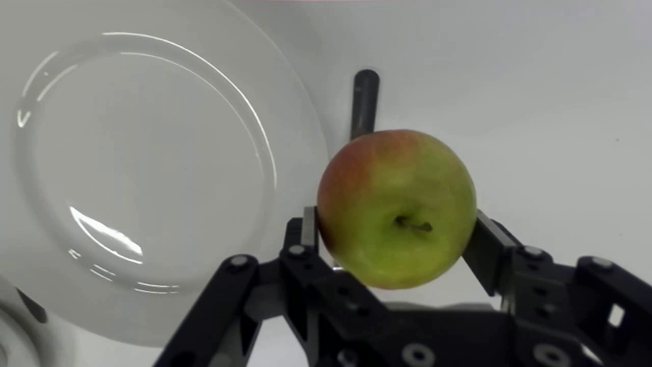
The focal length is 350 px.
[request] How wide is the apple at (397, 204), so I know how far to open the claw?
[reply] ~6.5 centimeters
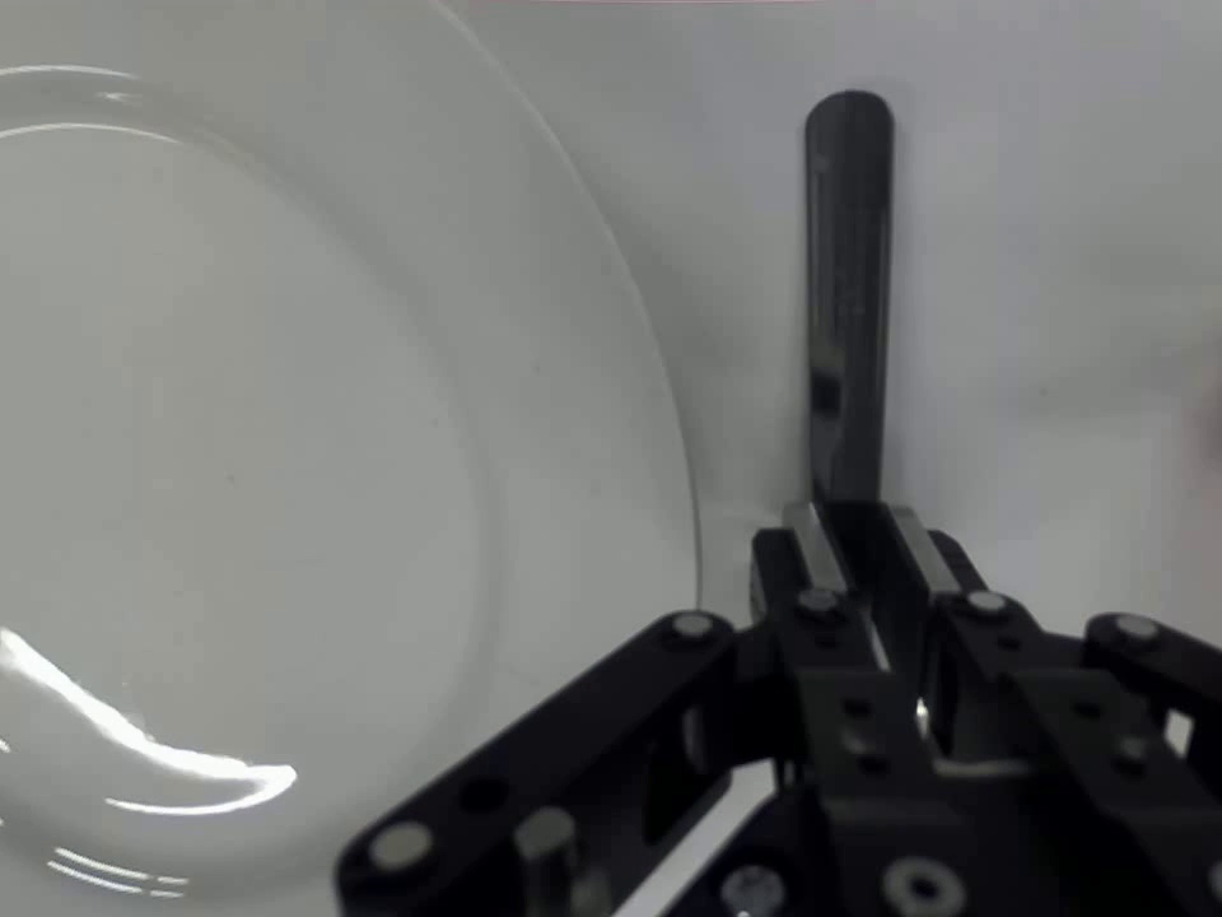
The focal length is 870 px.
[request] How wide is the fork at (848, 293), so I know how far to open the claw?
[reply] ~1.6 centimeters
